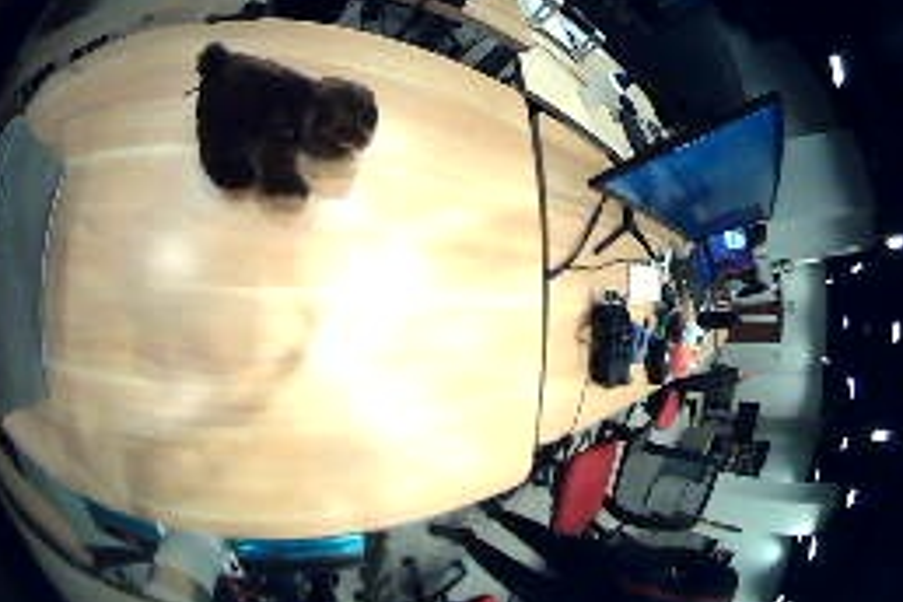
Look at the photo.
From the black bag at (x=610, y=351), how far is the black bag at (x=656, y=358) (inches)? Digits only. 15.5
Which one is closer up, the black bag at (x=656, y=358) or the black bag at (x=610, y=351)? black bag at (x=610, y=351)
